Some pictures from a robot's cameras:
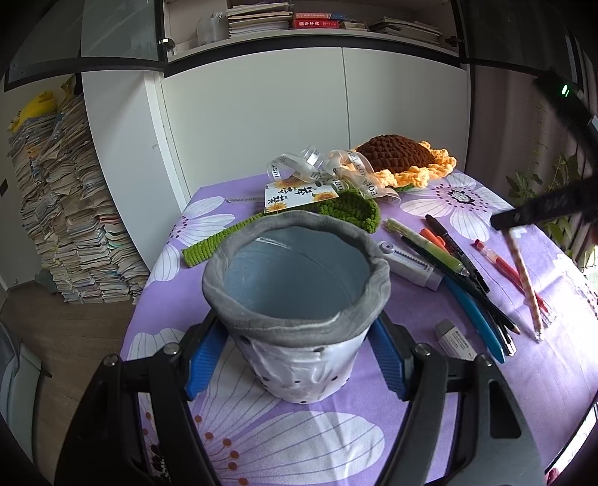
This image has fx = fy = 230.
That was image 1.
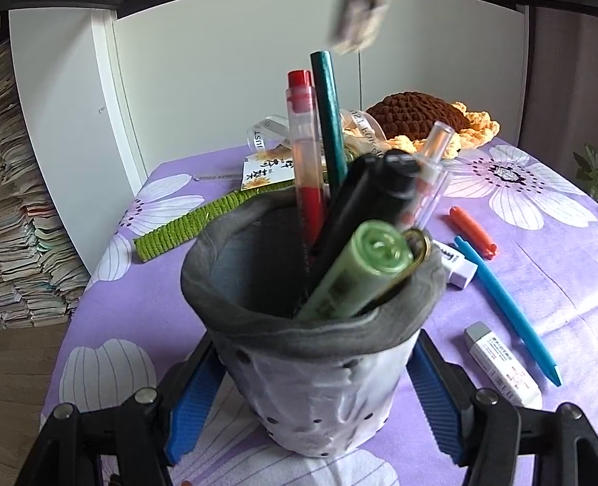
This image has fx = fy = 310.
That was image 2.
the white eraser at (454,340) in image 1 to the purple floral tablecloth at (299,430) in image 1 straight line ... 12.3 centimetres
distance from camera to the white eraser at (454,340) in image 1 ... 12.8 centimetres
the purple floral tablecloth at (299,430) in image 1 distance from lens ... 10.7 centimetres
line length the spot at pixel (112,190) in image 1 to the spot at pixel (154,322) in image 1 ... 60.7 centimetres
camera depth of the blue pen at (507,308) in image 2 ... 16.2 centimetres
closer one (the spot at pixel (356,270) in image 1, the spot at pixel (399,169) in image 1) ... the spot at pixel (356,270) in image 1
